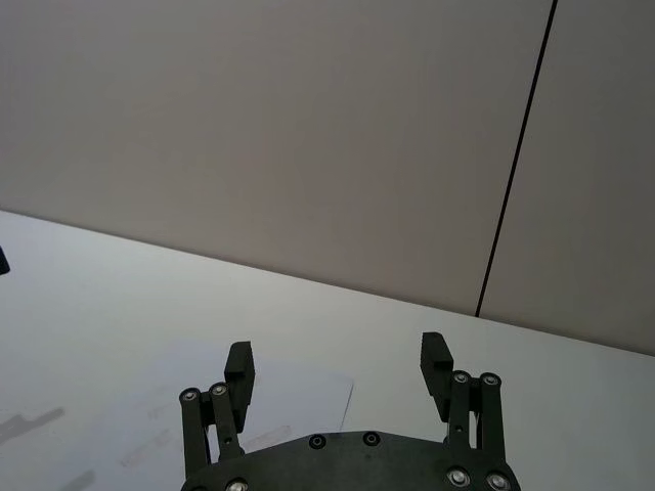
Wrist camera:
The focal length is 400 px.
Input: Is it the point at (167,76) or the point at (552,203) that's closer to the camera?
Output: the point at (552,203)
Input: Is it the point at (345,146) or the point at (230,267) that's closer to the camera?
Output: the point at (345,146)
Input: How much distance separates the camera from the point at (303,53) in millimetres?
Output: approx. 465 mm
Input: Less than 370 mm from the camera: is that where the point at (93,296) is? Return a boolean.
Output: false
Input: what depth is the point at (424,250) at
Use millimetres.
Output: approx. 516 mm
